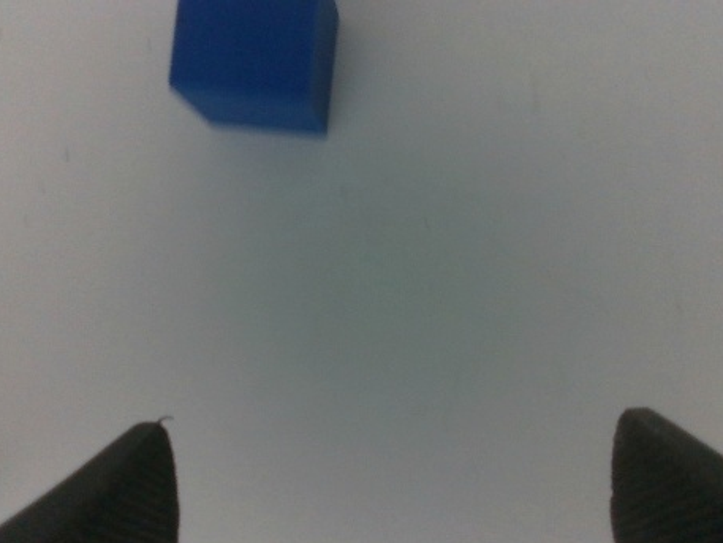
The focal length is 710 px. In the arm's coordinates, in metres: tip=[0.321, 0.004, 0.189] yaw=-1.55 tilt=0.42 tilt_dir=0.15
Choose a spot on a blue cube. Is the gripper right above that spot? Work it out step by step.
Blue cube: at (252, 64)
Where the gripper would land: (414, 371)
Error right in the picture ≈ -0.050 m
Error up in the picture ≈ 0.112 m
Picture right, in the arm's axes = (cos(yaw), sin(yaw)) = (cos(-1.55), sin(-1.55)) = (0.021, -1.000)
Picture up, in the arm's axes = (-sin(yaw), cos(yaw)) = (1.000, 0.021)
Move = error right × picture right + error up × picture up = -0.050 × (0.021, -1.000) + 0.112 × (1.000, 0.021) = (0.111, 0.052) m
Goal = tip + move = (0.321, 0.004) + (0.111, 0.052) = (0.432, 0.056) m
Distance to move = √(0.111² + 0.052²) = 0.123 m
Lined up (within 0.02 m)? 0.123 ≥ 0.02, so no
